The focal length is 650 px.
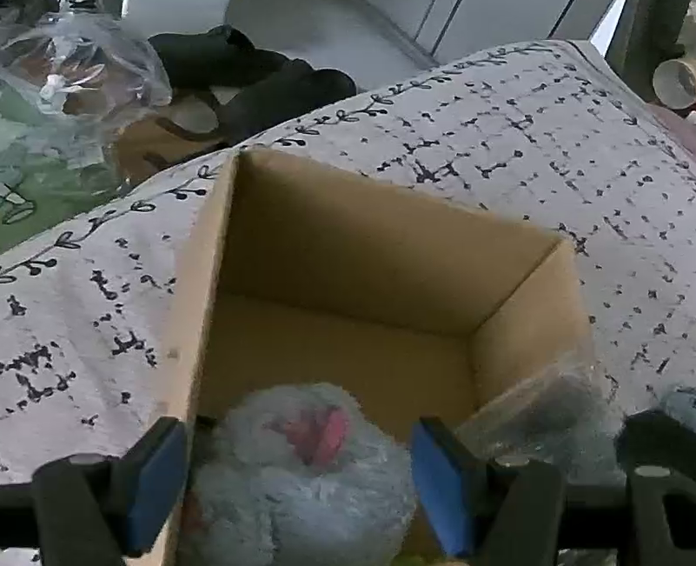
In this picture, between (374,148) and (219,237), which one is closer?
(219,237)

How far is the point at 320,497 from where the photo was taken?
7.92 inches

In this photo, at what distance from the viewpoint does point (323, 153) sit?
388mm

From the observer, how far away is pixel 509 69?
52.1 cm

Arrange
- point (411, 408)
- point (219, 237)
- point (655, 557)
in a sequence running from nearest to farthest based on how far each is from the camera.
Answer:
1. point (655, 557)
2. point (219, 237)
3. point (411, 408)

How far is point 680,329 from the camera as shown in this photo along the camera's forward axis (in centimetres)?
41.7

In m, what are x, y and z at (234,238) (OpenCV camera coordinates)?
(-0.050, -0.020, 0.284)

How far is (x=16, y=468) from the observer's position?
0.769 feet

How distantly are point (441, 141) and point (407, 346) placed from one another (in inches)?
6.62

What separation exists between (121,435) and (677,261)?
0.408 m

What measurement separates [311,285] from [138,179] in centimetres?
68.1

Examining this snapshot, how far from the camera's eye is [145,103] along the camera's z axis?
3.144 ft

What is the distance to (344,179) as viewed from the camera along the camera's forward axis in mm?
259

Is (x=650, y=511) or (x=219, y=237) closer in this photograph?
(x=650, y=511)

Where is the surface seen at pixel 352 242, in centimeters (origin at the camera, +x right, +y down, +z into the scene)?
(0.2, -1.8, 28.5)

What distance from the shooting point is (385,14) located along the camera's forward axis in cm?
138.4

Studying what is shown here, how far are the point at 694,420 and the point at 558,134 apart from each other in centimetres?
24.4
